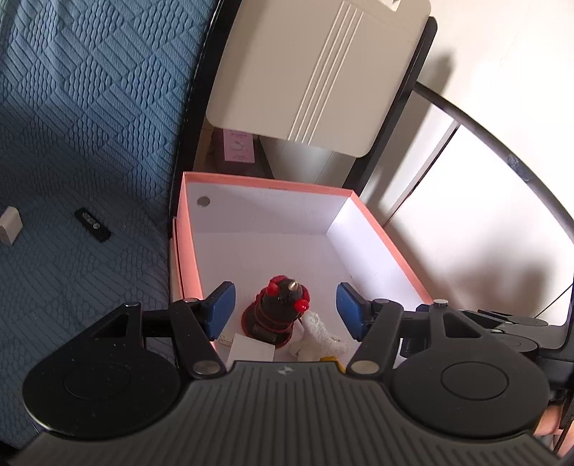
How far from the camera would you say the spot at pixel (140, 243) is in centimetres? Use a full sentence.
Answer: The camera sees the spot at pixel (140, 243) at a depth of 36.6 cm.
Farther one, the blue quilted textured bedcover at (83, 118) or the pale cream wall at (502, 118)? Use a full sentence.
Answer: Seen from the camera, of the blue quilted textured bedcover at (83, 118) and the pale cream wall at (502, 118) the further one is the pale cream wall.
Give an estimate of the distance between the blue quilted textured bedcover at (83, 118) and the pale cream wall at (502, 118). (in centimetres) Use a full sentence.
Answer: distance from the blue quilted textured bedcover at (83, 118) to the pale cream wall at (502, 118) is roughly 67.4 cm
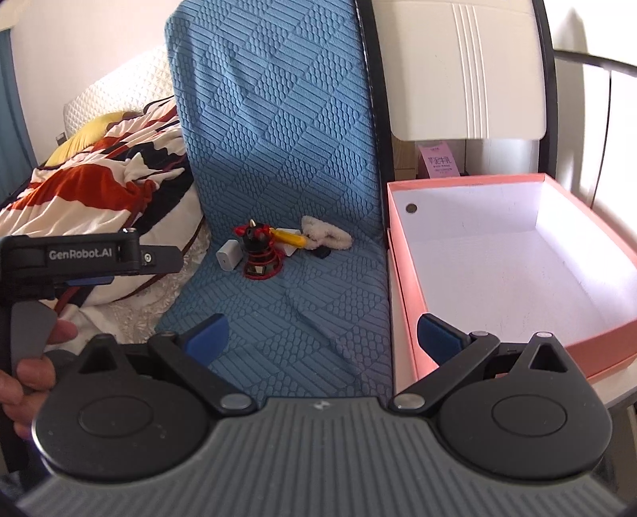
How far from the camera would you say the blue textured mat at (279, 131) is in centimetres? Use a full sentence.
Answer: The camera sees the blue textured mat at (279, 131) at a depth of 45.2 cm.
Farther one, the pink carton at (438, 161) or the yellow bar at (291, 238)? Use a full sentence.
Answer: Seen from the camera, of the pink carton at (438, 161) and the yellow bar at (291, 238) the further one is the pink carton.
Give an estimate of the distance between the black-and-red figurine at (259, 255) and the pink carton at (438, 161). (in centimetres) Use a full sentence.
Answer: distance from the black-and-red figurine at (259, 255) to the pink carton at (438, 161) is roughly 101.7 cm
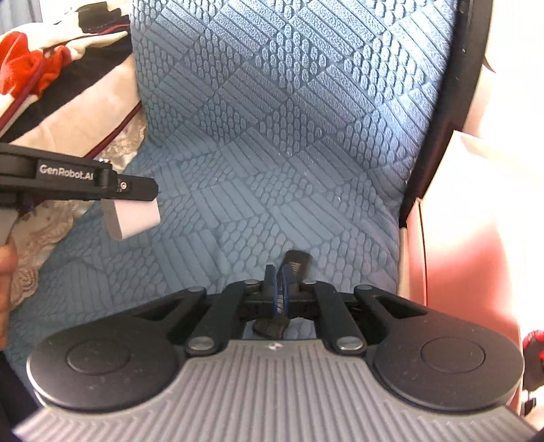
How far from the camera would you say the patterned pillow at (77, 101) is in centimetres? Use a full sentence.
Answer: The camera sees the patterned pillow at (77, 101) at a depth of 20.2 cm.
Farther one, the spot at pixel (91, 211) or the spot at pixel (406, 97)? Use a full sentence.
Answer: Seen from the camera, of the spot at pixel (91, 211) and the spot at pixel (406, 97) the further one is the spot at pixel (91, 211).
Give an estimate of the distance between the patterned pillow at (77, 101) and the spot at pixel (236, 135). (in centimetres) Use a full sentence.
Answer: distance from the patterned pillow at (77, 101) to the spot at pixel (236, 135) is roughly 20.8 cm
